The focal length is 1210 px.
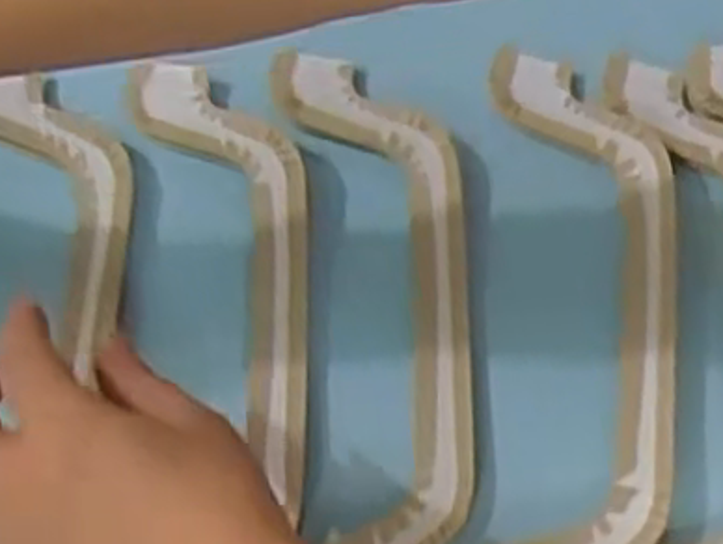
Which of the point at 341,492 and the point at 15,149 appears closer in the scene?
the point at 341,492

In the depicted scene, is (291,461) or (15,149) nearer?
(291,461)

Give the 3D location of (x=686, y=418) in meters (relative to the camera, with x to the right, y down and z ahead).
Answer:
(0.132, 0.059, 0.483)

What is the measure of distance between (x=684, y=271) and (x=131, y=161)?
0.807 feet

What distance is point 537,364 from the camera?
1.628ft

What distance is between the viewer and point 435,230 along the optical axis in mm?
519

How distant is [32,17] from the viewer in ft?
1.20

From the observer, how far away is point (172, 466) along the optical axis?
14.41 inches

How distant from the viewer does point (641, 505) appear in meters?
0.47

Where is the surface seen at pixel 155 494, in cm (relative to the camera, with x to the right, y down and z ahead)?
(-5.9, 6.4, 36.0)

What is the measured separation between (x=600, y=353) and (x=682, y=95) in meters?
0.13

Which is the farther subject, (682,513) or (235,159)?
(235,159)

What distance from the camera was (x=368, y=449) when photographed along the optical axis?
0.49 metres

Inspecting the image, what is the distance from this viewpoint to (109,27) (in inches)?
14.64

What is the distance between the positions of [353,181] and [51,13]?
0.20m

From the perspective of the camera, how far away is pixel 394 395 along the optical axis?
1.644ft

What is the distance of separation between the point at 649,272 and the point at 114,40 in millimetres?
244

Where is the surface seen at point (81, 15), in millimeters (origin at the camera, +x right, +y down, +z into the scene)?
(-82, -76, 368)

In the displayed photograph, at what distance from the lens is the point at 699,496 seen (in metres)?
0.47

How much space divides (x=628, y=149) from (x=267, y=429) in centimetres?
19.9

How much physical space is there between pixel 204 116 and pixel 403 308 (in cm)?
12.5
